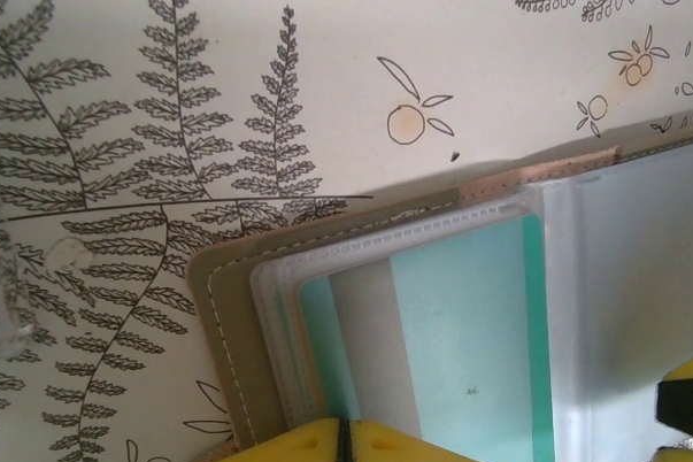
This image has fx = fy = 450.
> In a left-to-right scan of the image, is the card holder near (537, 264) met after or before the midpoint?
after
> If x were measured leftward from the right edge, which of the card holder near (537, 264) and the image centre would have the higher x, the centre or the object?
the centre
